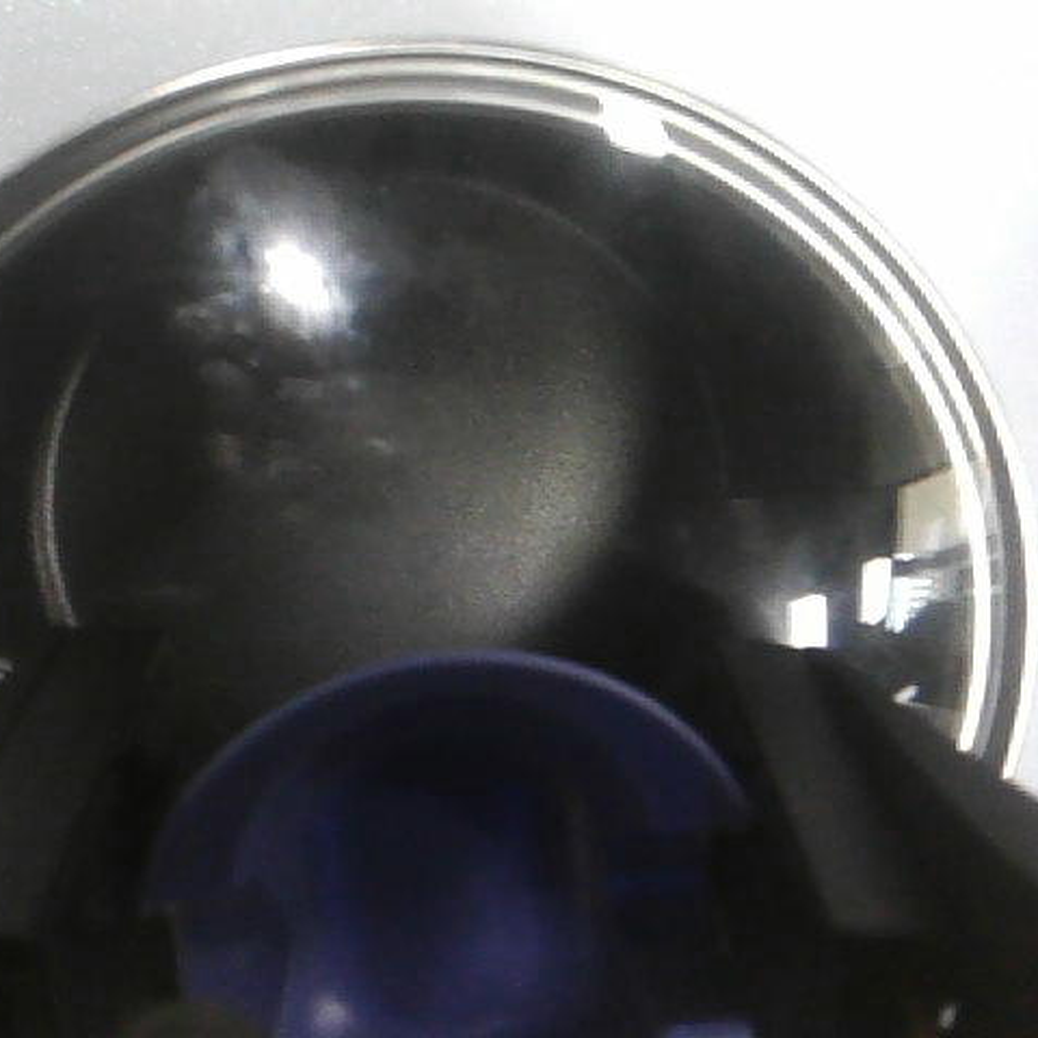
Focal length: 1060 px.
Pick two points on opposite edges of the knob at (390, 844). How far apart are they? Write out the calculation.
Actual span ≈ 4.9 cm
Edges: (161, 844), (708, 844)
Apparent span = 708 - 161 = 547 px
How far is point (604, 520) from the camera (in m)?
0.224
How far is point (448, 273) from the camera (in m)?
0.210
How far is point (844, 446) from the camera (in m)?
0.178
